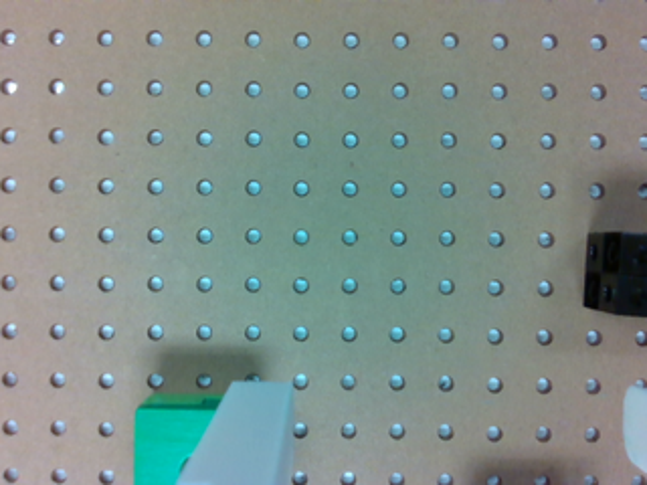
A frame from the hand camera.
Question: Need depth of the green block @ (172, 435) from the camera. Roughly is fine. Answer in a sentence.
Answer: The distance from the camera to the green block @ (172, 435) comes out to 29cm.

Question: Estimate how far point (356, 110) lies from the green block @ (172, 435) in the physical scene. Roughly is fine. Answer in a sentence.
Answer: Taking depth into account, the green block @ (172, 435) and point (356, 110) are 18cm apart.

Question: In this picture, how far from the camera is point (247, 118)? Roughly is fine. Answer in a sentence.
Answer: The depth of point (247, 118) is 31cm.

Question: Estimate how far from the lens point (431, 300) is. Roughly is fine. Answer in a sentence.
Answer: Along the camera's viewing axis, point (431, 300) is 31cm out.

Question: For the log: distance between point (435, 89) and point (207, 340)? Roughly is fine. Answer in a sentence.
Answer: Going straight from point (435, 89) to point (207, 340) covers 17cm.

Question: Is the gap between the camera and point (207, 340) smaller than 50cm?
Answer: Yes

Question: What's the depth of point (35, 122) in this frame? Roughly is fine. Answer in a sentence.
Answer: The depth of point (35, 122) is 31cm.

